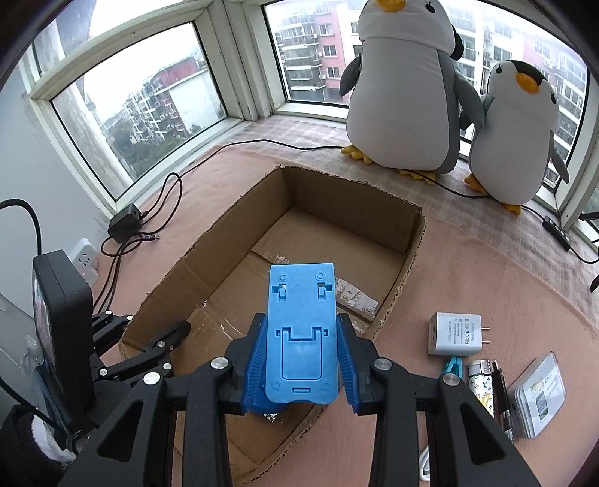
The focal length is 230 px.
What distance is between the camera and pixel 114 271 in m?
0.303

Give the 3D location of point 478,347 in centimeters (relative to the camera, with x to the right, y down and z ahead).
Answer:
(15.0, 7.4, 14.1)

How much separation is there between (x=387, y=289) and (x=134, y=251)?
38.5 centimetres

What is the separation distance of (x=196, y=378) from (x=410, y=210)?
0.195 meters

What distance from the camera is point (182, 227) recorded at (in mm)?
320

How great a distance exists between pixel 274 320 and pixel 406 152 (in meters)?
0.282

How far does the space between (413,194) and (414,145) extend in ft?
0.221

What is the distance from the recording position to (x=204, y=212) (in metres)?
0.329

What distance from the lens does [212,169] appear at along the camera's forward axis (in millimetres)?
401

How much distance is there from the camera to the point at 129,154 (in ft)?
1.211

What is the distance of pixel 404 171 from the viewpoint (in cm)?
30.0

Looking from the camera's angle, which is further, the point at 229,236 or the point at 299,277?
the point at 229,236

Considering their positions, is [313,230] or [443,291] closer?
[443,291]

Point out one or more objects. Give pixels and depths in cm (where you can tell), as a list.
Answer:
- patterned lighter (481,386)
- blue phone stand (300,333): 11.2 cm
- white charger (455,333): 15.4 cm
- open cardboard box (393,294): 15.2 cm
- dark pen (500,393)
- clear plastic case (539,393)

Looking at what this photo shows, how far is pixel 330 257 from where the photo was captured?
0.780 feet

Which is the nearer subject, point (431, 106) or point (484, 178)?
point (431, 106)

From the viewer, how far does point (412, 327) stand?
186mm

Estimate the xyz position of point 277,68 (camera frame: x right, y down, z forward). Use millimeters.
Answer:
(-57, -464, 417)
